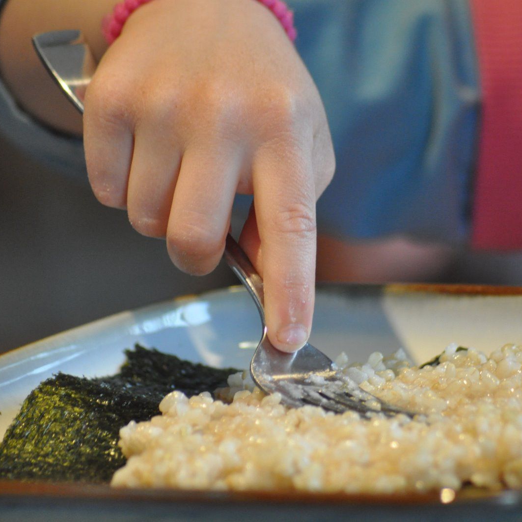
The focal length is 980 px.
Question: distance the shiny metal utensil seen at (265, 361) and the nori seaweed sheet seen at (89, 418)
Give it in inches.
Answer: 2.1

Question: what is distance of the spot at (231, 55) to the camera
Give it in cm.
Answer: 30.7

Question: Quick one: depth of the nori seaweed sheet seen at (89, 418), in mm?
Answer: 282

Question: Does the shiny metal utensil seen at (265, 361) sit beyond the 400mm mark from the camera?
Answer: no

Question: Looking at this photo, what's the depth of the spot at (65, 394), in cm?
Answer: 28.9

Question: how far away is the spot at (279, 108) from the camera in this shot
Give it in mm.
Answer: 294

